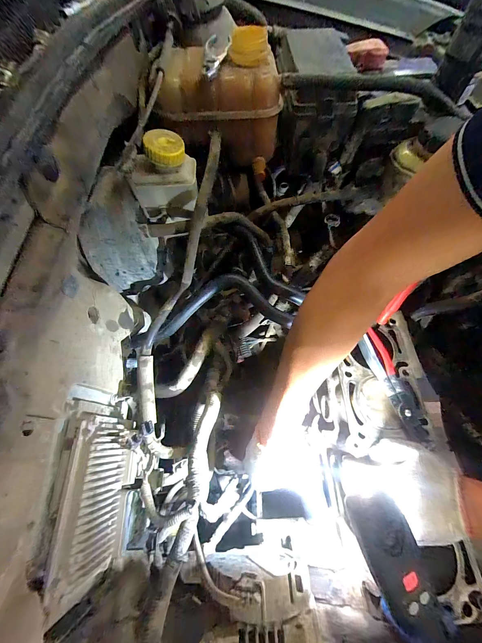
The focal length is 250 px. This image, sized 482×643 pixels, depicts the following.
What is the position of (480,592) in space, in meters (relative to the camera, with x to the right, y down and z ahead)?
(0.294, 0.333, 0.314)

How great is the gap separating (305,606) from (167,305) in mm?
414

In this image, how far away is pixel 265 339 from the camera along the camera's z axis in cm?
53.3

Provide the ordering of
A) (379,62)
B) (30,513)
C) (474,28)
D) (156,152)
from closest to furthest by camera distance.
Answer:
(30,513) → (156,152) → (474,28) → (379,62)

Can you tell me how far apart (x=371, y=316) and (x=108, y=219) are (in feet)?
1.24

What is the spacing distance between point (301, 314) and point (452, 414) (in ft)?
1.82

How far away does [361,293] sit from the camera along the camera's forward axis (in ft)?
0.89

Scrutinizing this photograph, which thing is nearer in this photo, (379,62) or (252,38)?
(252,38)

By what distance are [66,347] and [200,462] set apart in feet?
0.81

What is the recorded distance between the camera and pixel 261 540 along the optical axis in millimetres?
412

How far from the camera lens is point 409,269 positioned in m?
0.24

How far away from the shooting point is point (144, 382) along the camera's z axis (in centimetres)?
42.4

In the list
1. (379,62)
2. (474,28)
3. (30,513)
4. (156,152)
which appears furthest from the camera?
(379,62)

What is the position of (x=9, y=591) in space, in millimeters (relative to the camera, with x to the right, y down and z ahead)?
(-198, 231, 217)

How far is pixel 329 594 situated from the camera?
0.35 metres

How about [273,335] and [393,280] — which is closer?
[393,280]

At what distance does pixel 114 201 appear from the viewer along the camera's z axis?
0.36m

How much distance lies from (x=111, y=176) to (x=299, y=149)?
0.33m

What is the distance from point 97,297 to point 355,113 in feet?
1.66

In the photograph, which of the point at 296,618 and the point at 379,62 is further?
the point at 379,62

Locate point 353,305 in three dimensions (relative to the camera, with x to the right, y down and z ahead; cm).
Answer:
(12.3, -1.8, 27.8)

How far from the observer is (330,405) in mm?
451

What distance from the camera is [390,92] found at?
0.40 meters
